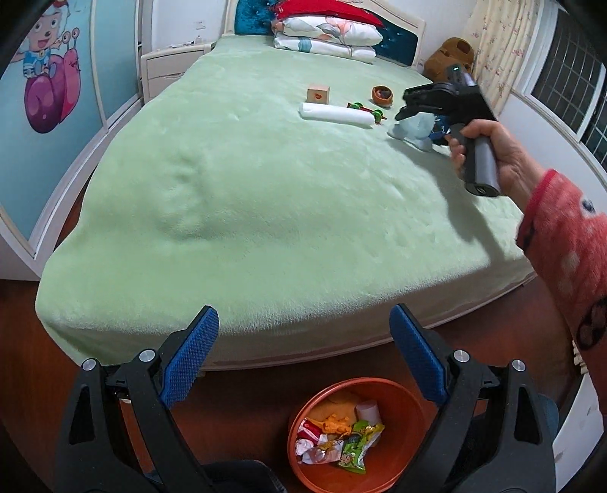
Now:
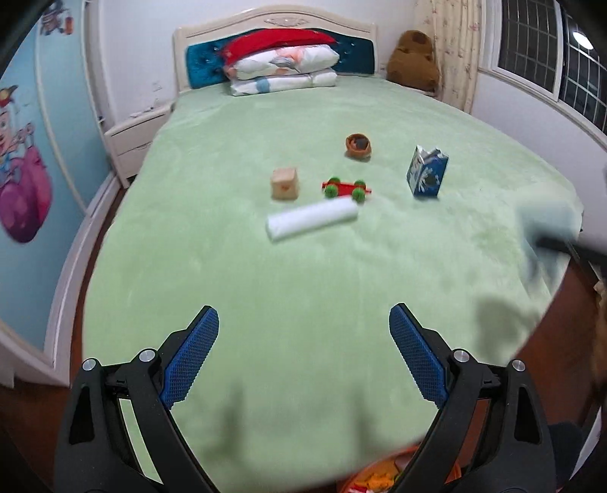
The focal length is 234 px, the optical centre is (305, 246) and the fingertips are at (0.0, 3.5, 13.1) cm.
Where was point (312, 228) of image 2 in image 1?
[335, 120]
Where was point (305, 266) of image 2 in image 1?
[326, 133]
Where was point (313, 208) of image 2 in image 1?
[340, 107]
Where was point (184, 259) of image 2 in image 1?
[222, 113]
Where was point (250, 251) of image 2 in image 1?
[282, 117]
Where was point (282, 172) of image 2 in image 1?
[317, 86]
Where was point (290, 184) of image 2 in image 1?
[322, 95]
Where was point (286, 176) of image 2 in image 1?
[320, 88]
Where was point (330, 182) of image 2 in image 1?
[354, 103]
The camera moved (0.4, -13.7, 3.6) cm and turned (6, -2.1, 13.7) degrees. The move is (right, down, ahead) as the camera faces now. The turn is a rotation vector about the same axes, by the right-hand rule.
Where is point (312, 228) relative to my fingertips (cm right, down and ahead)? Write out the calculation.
Same point in image 1: (335, 120)
Lens distortion: too large to triangulate
Depth by eye ≈ 28.7 cm
Right of the camera = (x − centre x) × depth / focal length = (312 − 305) × 28.7 / 234 = 0.9 cm
Down from the camera = (y − centre y) × depth / focal length = (228 − 246) × 28.7 / 234 = -2.2 cm
Offset = (right, down, depth) − fingertips = (0.9, -2.2, 28.7) − (0.0, 3.5, 13.1) = (0.9, -5.7, 15.6) cm
Would closing now pinch that exact spot? no
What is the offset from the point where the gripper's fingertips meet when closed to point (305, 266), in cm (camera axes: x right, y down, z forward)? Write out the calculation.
Same point in image 1: (326, 133)
Lens distortion: too large to triangulate
Depth by eye ≈ 24.8 cm
Right of the camera = (x − centre x) × depth / focal length = (305 − 305) × 24.8 / 234 = 0.0 cm
Down from the camera = (y − centre y) × depth / focal length = (266 − 246) × 24.8 / 234 = 2.1 cm
Offset = (right, down, depth) − fingertips = (0.0, 2.1, 24.8) − (0.0, 3.5, 13.1) = (0.0, -1.4, 11.7) cm
Would closing now pinch that exact spot? no
